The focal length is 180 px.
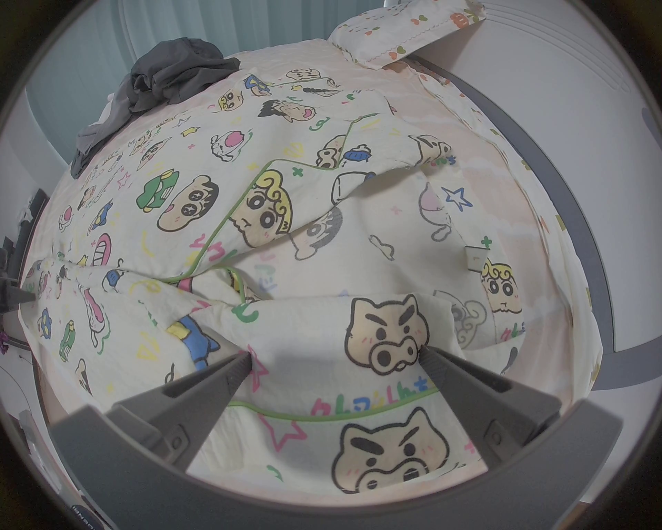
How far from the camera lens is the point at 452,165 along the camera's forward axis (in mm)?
126

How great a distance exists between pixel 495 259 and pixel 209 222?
19.9 cm

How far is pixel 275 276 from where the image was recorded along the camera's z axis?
0.097 metres

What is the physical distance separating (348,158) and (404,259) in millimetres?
77

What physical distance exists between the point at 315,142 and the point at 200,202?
108 mm

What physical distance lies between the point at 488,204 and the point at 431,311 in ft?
0.412

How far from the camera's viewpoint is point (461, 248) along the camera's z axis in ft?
0.343

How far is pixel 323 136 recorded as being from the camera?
14.0cm

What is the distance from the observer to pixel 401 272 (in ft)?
0.303

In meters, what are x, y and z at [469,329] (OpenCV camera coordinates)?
(0.085, 0.039, 0.088)

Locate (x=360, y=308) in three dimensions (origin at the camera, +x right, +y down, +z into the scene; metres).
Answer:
(0.013, 0.019, 0.078)

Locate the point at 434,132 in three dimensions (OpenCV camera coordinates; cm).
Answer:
(12.1, -15.5, 15.9)

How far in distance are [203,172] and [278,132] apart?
7.3 centimetres

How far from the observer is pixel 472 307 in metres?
0.090

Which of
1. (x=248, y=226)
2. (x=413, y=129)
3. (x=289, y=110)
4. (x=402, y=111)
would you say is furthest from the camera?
(x=402, y=111)

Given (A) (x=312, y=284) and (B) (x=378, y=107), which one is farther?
(B) (x=378, y=107)

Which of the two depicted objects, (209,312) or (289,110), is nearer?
(209,312)

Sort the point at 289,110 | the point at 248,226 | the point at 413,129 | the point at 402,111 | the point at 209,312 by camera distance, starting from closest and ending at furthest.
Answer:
the point at 209,312, the point at 248,226, the point at 413,129, the point at 289,110, the point at 402,111

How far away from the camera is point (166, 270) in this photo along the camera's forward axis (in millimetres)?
84

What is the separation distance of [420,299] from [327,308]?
1.86 inches

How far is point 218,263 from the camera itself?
8.9 centimetres

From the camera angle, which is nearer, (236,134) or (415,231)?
(415,231)

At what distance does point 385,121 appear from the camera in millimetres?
117
